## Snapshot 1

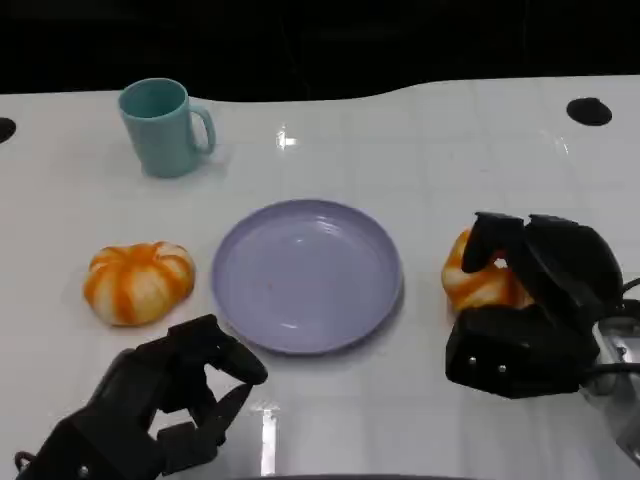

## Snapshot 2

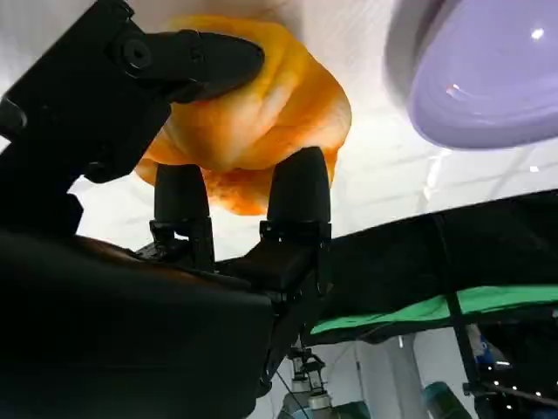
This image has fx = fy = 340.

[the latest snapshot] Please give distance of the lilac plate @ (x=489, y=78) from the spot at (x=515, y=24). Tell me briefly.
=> About 0.039 m.
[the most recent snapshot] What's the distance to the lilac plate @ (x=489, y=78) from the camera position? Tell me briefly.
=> Close to 0.211 m.
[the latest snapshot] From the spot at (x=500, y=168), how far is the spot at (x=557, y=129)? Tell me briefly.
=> About 0.126 m, straight-line.
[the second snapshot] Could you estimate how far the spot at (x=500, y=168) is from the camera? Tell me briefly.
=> About 0.362 m from the camera.
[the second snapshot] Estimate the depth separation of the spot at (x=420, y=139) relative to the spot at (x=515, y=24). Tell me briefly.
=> 0.105 m.
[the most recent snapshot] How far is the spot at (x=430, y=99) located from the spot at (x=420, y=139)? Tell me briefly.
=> approx 0.077 m
